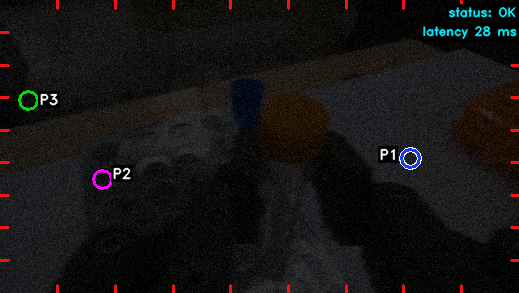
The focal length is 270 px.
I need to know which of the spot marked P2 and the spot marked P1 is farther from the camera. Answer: The spot marked P1.
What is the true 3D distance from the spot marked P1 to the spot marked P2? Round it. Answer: ~28 cm.
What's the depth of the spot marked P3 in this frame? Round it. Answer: ~140 cm.
